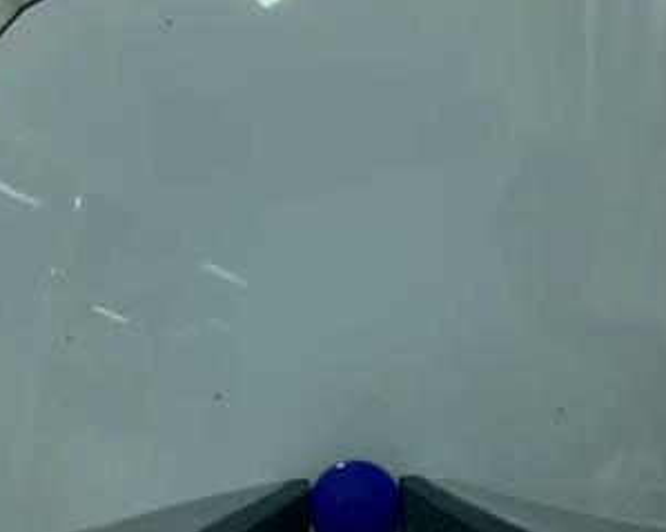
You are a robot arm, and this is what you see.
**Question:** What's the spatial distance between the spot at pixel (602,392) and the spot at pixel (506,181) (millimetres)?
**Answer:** Around 98 millimetres.

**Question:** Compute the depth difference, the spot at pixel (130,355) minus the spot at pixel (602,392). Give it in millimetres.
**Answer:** Around 24 millimetres, I think.

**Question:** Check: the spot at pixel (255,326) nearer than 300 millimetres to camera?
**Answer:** yes

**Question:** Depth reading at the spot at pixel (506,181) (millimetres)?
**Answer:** Estimated at 141 millimetres.

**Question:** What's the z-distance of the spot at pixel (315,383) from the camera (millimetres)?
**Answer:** I'd estimate 115 millimetres.

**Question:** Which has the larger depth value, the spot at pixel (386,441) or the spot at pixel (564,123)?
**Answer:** The spot at pixel (564,123) sits farther back.

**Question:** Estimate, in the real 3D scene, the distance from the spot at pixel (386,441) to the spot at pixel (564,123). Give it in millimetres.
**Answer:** I get 180 millimetres.

